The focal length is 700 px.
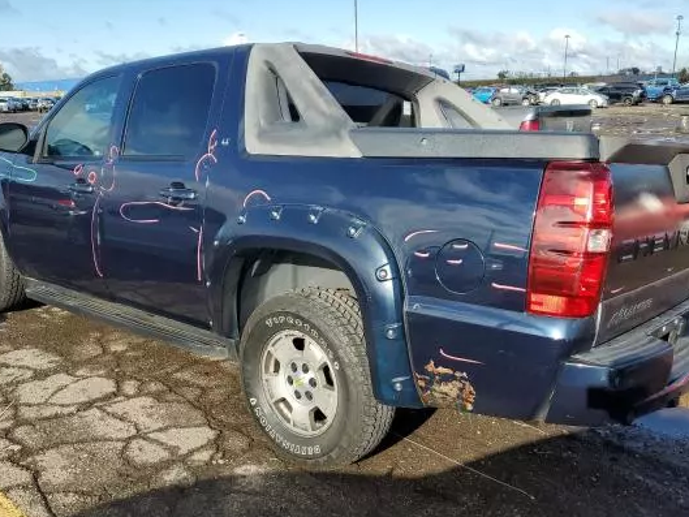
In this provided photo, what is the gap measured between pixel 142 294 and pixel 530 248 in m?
2.27

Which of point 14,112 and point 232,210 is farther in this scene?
point 14,112

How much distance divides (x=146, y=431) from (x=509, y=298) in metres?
2.02

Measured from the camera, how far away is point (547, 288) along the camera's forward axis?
2393mm

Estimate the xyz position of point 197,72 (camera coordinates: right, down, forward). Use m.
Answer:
(-0.77, -0.97, 3.64)

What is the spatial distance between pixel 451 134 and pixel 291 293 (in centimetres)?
102

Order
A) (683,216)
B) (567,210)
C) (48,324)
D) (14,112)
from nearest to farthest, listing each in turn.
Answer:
1. (567,210)
2. (683,216)
3. (48,324)
4. (14,112)

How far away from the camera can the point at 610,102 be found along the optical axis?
183ft

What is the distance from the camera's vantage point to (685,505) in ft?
9.63

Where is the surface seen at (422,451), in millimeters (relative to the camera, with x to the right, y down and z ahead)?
(376, 930, 3338)

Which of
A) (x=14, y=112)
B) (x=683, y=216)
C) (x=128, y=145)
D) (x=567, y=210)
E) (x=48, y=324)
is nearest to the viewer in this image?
(x=567, y=210)

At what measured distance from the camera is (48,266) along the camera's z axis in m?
4.42

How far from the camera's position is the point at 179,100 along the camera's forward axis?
369 cm

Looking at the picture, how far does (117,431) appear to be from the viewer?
3465mm

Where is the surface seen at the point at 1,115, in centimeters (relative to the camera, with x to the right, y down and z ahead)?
(-3100, -1296, 6266)

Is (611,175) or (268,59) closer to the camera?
(611,175)

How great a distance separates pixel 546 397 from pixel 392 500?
2.77ft

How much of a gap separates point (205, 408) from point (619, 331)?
86.2 inches

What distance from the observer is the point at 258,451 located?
10.9 ft

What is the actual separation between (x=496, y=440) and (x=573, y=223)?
60.7 inches

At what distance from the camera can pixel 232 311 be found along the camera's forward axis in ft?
11.1

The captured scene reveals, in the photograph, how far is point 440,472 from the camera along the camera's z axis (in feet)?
10.3

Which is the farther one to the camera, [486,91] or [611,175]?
[486,91]
